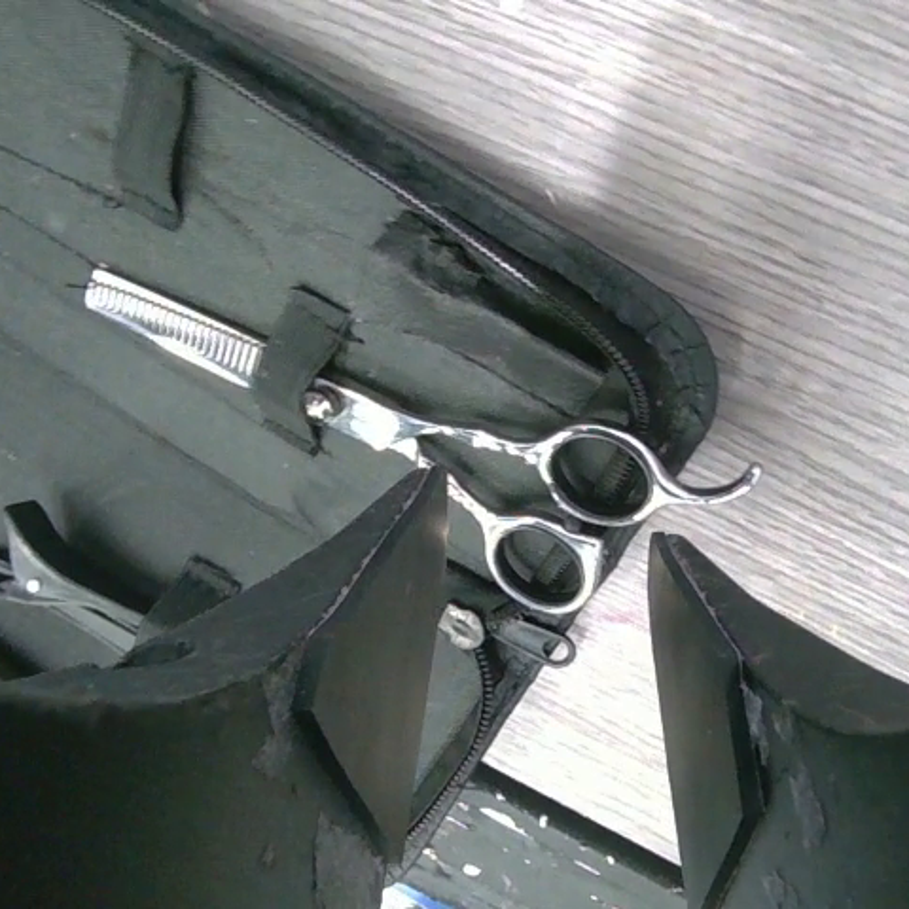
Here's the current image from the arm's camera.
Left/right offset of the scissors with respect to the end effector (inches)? Left: 3.3 in.
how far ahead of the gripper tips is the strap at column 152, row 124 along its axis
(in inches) 3.4 in.
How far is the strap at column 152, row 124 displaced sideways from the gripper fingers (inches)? Left: 3.4 in.
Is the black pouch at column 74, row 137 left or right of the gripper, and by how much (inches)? Left: 4.4 in.
